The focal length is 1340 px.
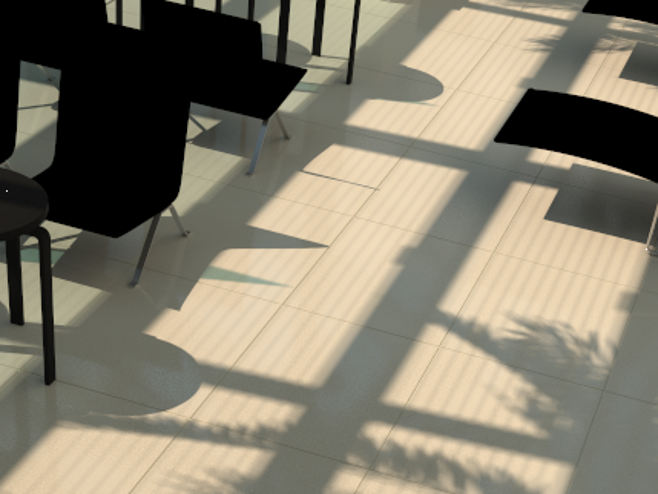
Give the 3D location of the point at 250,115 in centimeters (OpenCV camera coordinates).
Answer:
(-45, -72, 811)

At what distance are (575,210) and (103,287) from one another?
2962 millimetres

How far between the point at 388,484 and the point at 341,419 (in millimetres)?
495

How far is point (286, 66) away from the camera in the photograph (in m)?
8.70

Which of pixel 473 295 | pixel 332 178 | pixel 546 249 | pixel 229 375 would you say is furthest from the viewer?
pixel 332 178

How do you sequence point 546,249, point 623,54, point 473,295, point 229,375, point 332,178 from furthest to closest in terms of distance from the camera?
1. point 623,54
2. point 332,178
3. point 546,249
4. point 473,295
5. point 229,375

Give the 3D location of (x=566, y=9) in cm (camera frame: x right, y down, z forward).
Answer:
(194, -187, 1160)

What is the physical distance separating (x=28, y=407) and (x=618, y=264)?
348 cm

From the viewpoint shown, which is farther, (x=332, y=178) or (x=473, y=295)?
(x=332, y=178)

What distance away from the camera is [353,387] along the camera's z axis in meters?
6.18

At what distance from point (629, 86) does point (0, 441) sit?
6.14 metres

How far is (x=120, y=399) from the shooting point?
590 cm

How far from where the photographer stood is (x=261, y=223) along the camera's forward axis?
24.8 feet

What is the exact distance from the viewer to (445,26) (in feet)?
35.7

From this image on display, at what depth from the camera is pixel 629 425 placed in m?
6.13

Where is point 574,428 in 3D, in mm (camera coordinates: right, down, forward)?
(1118, 811, 6055)

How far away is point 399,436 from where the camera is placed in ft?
19.2

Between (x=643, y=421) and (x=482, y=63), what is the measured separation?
4579 mm

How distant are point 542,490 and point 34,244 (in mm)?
3000

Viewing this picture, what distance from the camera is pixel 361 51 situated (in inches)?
401

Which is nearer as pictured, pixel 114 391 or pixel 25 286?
pixel 114 391

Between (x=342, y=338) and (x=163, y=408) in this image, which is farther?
(x=342, y=338)

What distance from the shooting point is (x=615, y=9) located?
33.3ft
